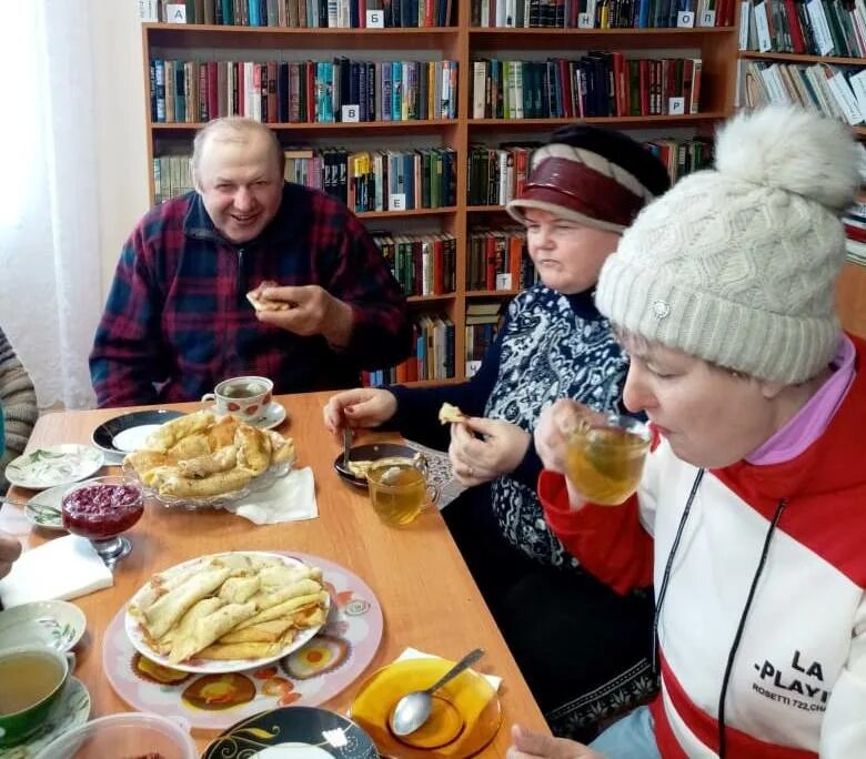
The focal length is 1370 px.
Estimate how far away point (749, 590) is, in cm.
139.6
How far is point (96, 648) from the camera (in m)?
1.438
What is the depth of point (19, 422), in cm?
230.9
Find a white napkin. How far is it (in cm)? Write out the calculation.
Pixel: (431, 656)
Edges: (403, 651), (501, 682)
Span in pixels = √((501 - 403)² + (682 - 651)²) = 103 px
Real span ≈ 10.7 cm
Distance from the camera = focal length × real span / span in pixels = 1370 × 10.7 / 103 = 142.3 cm
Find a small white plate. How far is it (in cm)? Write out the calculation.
Pixel: (53, 466)
Edges: (6, 475), (103, 457)
Span in pixels = √((103 - 6)² + (475 - 457)²) = 99 px
Real span ≈ 13.3 cm
Distance from the camera = focal length × real span / span in pixels = 1370 × 13.3 / 99 = 184.1 cm
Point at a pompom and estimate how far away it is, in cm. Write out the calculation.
Pixel: (791, 154)
Edges: (718, 134), (858, 172)
Span in pixels = √((858 - 718)² + (172 - 134)²) = 145 px
Real span ≈ 13.9 cm
Distance from the camera = focal length × real span / span in pixels = 1370 × 13.9 / 145 = 131.3 cm
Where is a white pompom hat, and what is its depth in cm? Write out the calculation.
Pixel: (744, 251)
Edges: (677, 346), (835, 122)
Span in pixels = √((835 - 677)² + (346 - 122)²) = 274 px
Real span ≈ 26.1 cm
Distance from the camera = focal length × real span / span in pixels = 1370 × 26.1 / 274 = 130.5 cm
